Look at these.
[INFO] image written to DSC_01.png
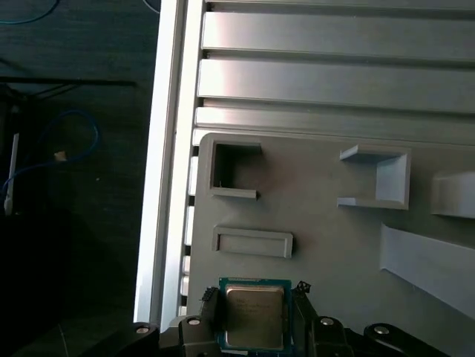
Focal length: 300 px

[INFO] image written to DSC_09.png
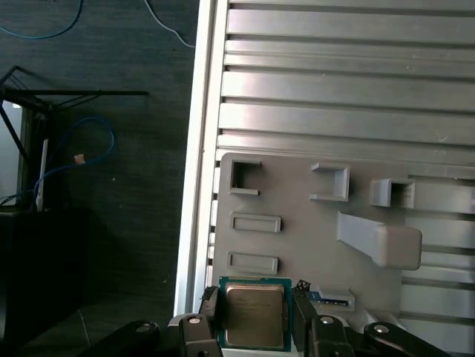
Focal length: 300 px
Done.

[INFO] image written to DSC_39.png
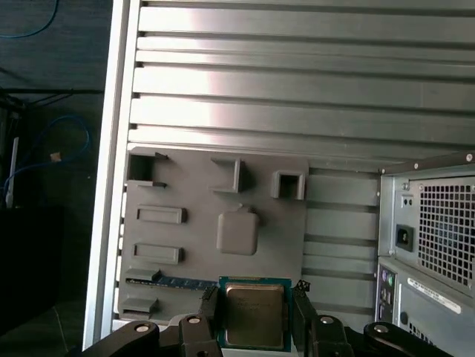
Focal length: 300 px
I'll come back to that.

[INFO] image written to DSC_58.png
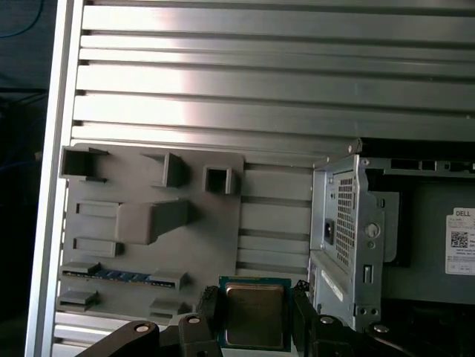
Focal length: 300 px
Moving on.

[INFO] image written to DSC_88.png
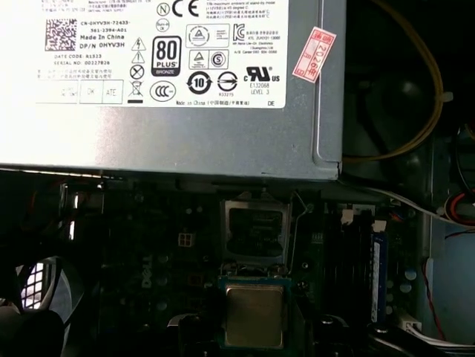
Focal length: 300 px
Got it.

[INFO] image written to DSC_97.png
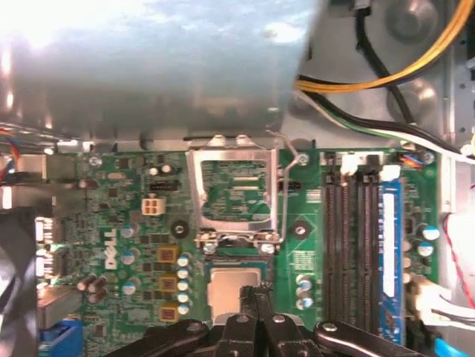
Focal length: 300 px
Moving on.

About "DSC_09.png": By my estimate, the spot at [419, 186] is 34.2 cm from the camera.
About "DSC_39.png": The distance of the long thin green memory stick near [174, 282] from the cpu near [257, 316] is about 21.6 cm.
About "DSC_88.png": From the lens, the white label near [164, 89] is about 8.6 cm away.
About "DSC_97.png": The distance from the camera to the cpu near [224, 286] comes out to 17.7 cm.
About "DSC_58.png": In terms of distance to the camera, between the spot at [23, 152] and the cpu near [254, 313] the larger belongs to the spot at [23, 152].
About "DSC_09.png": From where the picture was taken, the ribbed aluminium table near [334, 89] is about 35.3 cm away.
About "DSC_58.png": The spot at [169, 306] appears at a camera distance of 33.8 cm.
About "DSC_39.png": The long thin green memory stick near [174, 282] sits 33.9 cm from the camera.
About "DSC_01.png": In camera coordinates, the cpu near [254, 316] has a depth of 14.8 cm.
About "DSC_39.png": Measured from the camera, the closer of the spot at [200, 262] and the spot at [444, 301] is the spot at [444, 301].
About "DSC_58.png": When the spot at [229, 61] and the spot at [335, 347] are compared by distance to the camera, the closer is the spot at [335, 347].
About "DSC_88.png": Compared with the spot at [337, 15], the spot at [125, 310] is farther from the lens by 14.7 cm.
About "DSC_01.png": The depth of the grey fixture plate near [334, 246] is 22.0 cm.
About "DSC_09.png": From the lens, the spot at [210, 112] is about 36.5 cm away.
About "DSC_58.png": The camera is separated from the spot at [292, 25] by 35.6 cm.
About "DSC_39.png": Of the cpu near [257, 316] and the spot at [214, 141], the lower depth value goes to the cpu near [257, 316].
